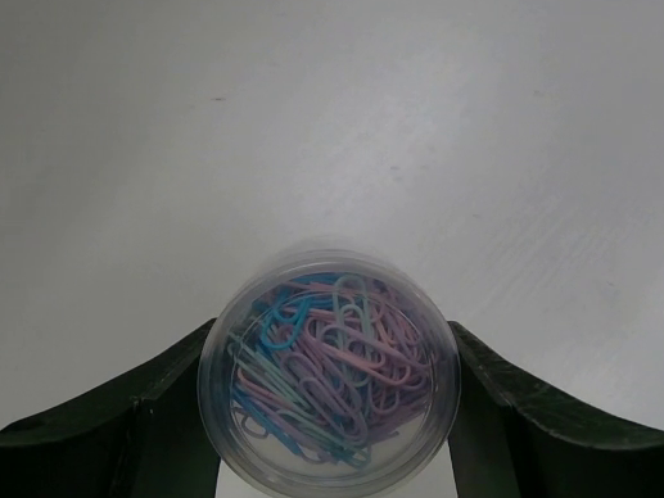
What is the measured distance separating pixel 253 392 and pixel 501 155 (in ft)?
0.80

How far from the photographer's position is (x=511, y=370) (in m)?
0.10

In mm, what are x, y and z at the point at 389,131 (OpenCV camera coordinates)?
(36, -73, 314)

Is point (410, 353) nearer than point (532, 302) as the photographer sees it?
Yes

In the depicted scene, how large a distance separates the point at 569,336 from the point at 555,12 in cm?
20.1

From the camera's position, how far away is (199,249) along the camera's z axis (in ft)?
1.05

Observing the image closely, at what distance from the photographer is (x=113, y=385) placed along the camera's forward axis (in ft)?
0.31

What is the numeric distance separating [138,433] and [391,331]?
58mm

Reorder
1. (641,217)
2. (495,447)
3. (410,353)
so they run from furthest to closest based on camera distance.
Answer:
(641,217) → (410,353) → (495,447)

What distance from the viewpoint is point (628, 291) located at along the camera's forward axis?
0.29 meters

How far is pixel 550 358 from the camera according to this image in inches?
11.66

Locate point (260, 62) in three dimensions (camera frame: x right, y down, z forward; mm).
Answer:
(-45, -117, 325)

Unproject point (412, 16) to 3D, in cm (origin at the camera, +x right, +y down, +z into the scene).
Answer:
(5.1, -14.5, 31.8)

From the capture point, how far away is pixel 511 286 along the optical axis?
0.30m

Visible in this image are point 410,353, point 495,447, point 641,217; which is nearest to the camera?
point 495,447

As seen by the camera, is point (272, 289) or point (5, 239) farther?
point (5, 239)

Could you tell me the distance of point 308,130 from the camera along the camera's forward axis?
319 millimetres

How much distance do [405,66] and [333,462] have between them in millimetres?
263

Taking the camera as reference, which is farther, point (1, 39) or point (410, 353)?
point (1, 39)

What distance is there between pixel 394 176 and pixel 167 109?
15.0cm

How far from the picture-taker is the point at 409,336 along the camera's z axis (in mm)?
116

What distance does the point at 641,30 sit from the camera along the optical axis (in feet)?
1.00

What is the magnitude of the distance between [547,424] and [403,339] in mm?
49
